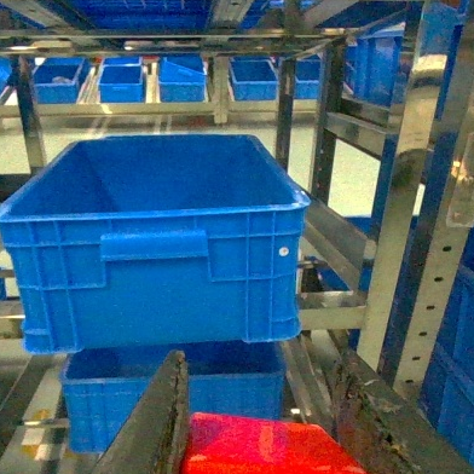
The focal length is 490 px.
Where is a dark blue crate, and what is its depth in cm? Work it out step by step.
Position in the image: (163, 238)
Edge pixels: (7, 248), (300, 233)
Span in pixels = sqrt((300 - 7)**2 + (248 - 233)**2) = 293 px
Actual span ~ 29.9 cm
Distance from the camera = focal length * actual span / span in pixels = 490 * 29.9 / 293 = 50.0 cm
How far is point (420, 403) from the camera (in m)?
0.911
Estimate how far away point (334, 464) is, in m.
0.077
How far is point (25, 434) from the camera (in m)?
1.195
